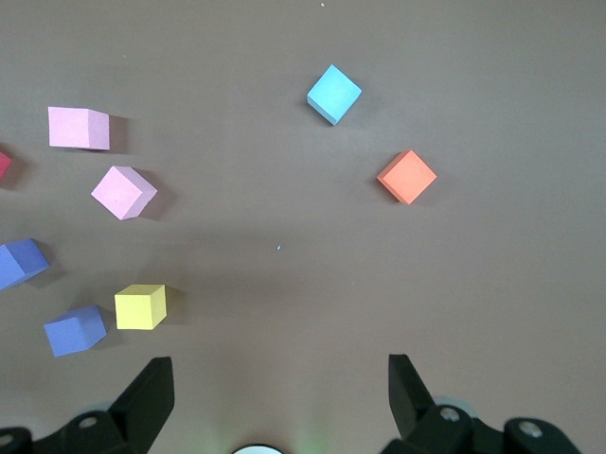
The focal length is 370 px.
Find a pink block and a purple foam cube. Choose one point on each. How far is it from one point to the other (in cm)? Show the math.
Pink block: at (74, 128), depth ≈ 56.3 cm
Purple foam cube: at (74, 331), depth ≈ 60.6 cm
Offset across the image ≈ 32.9 cm
Depth offset = 60.6 - 56.3 = 4.3 cm
Straight-line distance = √(offset across the image² + depth offset²) = √(32.9² + 4.3²) = 33.2 cm
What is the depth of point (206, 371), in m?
0.684
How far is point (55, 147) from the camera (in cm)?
62.7
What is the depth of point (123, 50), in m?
0.603
